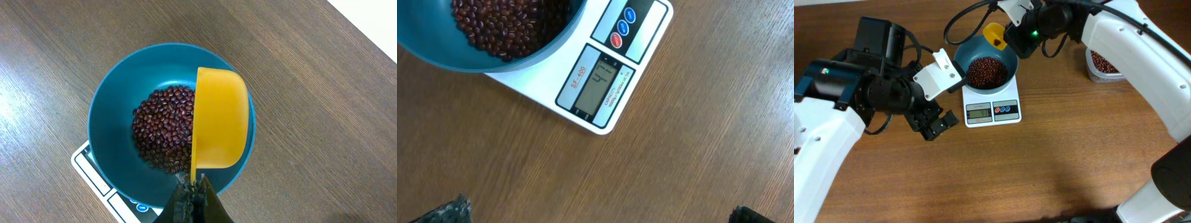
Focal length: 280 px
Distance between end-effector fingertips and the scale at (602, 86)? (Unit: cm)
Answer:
Something like 19.1cm.
